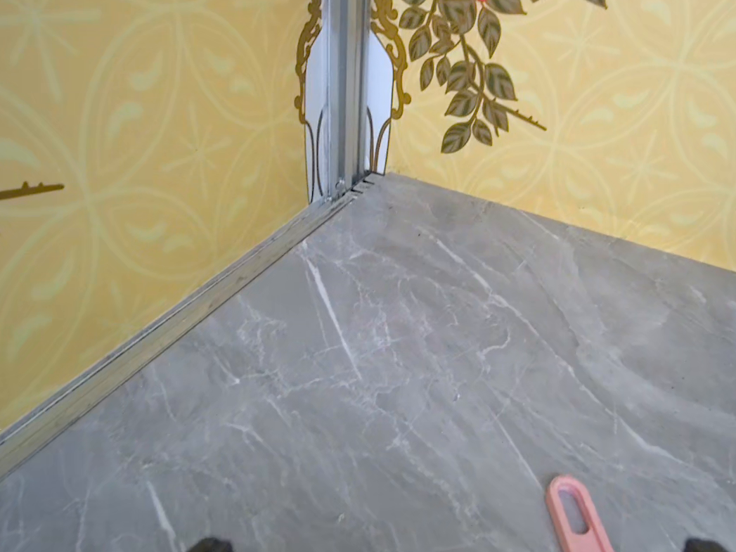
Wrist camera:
(1) I'd like to know the distance between the surface at (133, 491) and the surface at (611, 249). In cm, please. Roughly is fine. Spell it out.
Solution: forty-two centimetres
(2) Out of the surface at (32, 512) and the surface at (611, 249), which one is the farther away?
Solution: the surface at (611, 249)
(3) How much distance separates the camera from the surface at (133, 491) (cm)? Roughly is fine. Spell it out.
Solution: twenty-three centimetres
(4) Which one's further back, the surface at (117, 169) or the surface at (223, 142)?
Solution: the surface at (223, 142)
(5) Could you check which is nearer to the camera, the surface at (682, 254) or the surface at (121, 396)?
Solution: the surface at (121, 396)
(6) Distance from the surface at (121, 396) to the surface at (682, 254) (cm)? Roughly is fine. Spell it out.
Solution: fifty-one centimetres
